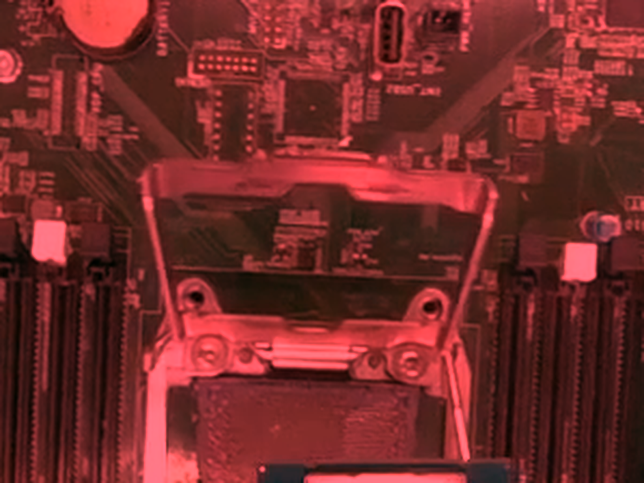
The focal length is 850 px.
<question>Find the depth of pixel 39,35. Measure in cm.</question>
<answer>20.2 centimeters</answer>
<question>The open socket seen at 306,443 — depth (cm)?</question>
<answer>20.0 centimeters</answer>
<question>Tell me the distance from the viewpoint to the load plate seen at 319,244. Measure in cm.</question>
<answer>20.3 centimeters</answer>
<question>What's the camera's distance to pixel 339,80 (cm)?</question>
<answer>20.3 centimeters</answer>
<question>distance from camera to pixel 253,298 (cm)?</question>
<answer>20.3 centimeters</answer>
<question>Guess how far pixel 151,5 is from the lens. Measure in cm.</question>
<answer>20.0 centimeters</answer>
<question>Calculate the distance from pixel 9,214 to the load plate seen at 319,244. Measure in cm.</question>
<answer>7.4 centimeters</answer>
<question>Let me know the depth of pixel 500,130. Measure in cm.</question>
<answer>20.3 centimeters</answer>
